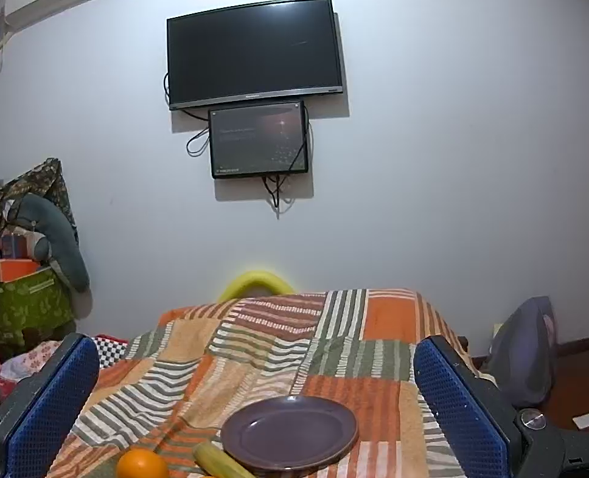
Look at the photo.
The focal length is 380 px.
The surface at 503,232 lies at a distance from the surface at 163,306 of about 1595 millimetres.
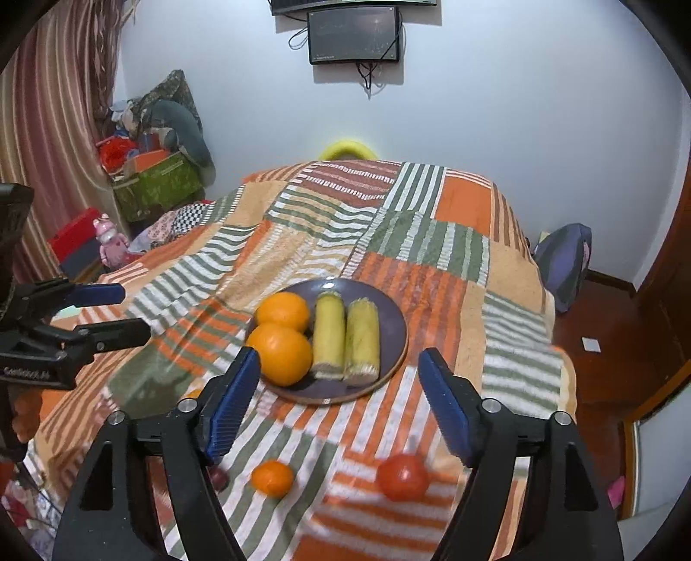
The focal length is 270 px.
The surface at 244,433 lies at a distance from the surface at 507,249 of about 497 millimetres.
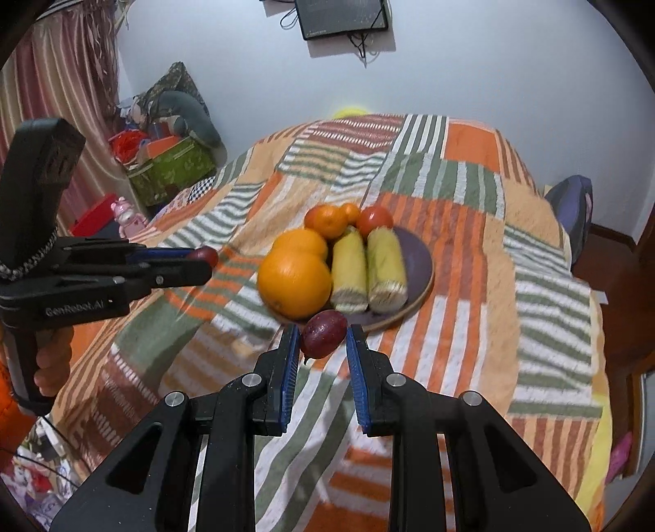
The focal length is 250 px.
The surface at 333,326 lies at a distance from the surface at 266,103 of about 1452 millimetres.
